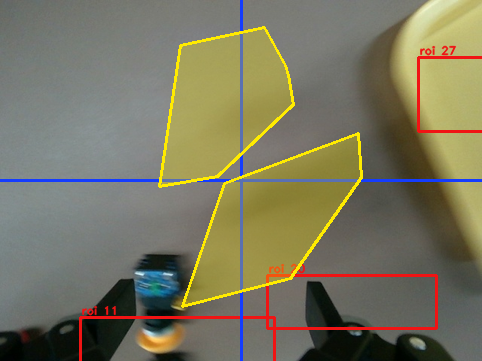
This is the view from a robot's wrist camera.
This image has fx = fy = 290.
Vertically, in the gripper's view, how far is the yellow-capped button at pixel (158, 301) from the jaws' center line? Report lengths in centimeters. down 5.5 cm
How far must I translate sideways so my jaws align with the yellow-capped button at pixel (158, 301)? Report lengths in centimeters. left 6.2 cm
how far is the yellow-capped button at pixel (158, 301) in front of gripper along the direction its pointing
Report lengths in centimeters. 8.5 cm
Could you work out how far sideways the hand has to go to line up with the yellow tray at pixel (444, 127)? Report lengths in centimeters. right 17.9 cm
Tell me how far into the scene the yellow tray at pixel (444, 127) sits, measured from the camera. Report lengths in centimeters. 24.0 cm
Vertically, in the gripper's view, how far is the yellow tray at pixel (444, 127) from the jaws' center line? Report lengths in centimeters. up 9.5 cm
